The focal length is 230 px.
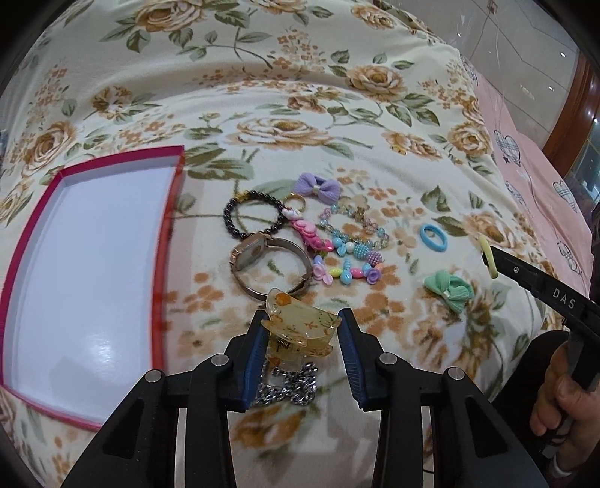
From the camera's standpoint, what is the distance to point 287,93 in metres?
0.42

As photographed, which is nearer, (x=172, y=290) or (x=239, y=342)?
(x=239, y=342)

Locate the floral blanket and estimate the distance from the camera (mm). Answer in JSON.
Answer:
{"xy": [300, 113], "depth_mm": 378}

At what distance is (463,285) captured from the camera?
0.598 ft

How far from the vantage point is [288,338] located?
10.3 cm

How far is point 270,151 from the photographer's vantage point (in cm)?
28.5

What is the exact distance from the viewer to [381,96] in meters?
0.51

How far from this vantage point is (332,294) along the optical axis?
0.17 m

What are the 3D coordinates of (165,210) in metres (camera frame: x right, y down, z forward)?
(-0.116, -0.039, 0.168)

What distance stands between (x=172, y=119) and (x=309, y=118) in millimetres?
254

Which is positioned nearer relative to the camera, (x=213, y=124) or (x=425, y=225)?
(x=425, y=225)

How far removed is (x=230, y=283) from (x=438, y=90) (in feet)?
2.53

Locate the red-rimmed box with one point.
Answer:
(45, 225)

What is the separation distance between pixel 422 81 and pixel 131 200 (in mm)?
769

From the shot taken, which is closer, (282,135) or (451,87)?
(282,135)

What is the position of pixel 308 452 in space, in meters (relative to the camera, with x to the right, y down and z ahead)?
(0.003, 0.112, 0.098)

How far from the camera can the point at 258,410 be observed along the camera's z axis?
0.376ft

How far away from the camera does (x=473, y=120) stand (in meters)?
0.45

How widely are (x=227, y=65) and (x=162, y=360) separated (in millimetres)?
551
